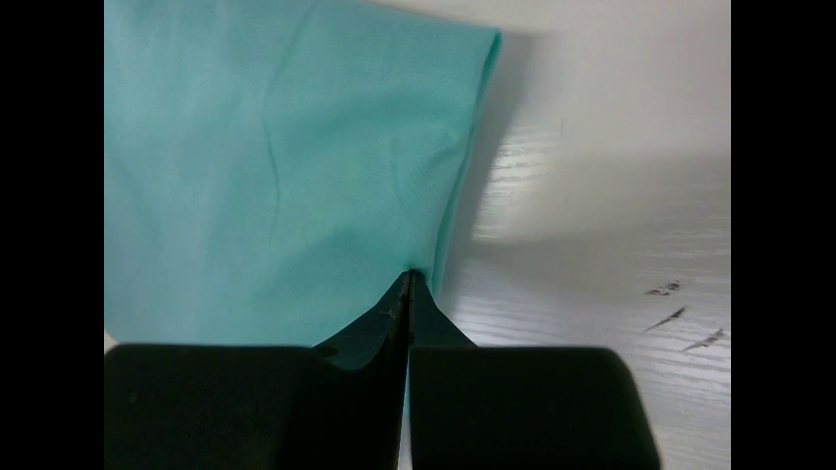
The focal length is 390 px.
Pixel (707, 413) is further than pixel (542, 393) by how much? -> Roughly 10.7 cm.
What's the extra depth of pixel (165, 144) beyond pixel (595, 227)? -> Pixel (165, 144) sits 4.1 cm further back.
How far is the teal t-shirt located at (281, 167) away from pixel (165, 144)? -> Looks like 6.9 cm.
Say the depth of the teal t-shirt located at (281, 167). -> It's about 15.9 cm away.
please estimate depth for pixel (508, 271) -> It's 15.7 cm away.
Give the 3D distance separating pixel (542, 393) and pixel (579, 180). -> 12.1 cm or so.
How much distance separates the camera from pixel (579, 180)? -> The camera is 13.9 cm from pixel (579, 180).
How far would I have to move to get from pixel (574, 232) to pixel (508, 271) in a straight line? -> Roughly 3.0 cm.
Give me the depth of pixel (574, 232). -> 14.3 cm.
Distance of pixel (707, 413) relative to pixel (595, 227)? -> ~7.9 cm
